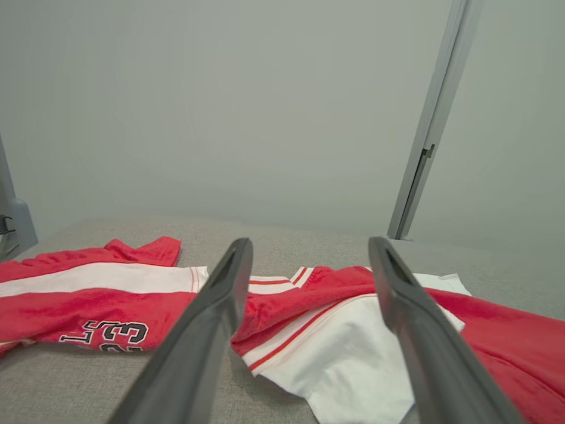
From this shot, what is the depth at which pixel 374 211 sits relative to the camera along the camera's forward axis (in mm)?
761

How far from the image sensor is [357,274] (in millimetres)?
333

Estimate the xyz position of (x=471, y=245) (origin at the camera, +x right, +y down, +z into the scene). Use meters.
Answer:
(0.558, 0.098, 0.796)

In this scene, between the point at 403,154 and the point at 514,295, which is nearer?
the point at 514,295

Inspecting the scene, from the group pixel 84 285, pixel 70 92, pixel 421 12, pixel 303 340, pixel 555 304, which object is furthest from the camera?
pixel 70 92

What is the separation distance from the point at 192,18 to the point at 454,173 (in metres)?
0.696

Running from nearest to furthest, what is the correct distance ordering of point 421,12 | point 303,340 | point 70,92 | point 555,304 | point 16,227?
point 303,340, point 555,304, point 421,12, point 70,92, point 16,227

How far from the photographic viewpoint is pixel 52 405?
200mm

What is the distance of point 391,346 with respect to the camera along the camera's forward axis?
0.212 metres

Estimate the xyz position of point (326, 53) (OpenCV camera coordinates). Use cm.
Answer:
(9.5, -33.8, 62.3)

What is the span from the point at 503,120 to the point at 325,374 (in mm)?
768

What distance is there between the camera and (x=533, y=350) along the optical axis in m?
0.219

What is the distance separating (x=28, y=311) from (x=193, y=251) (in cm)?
17.1

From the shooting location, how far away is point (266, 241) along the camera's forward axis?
436 mm

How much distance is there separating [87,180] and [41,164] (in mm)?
105

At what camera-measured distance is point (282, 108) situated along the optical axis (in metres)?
0.668

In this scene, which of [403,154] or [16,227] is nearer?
[403,154]

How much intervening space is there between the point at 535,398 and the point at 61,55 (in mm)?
910

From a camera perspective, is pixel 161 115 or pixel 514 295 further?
pixel 161 115

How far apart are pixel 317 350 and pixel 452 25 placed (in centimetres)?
72.5

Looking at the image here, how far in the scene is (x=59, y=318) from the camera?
239 mm

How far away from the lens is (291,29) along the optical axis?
609 millimetres

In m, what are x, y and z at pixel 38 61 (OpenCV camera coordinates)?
(-0.499, -0.309, 0.639)
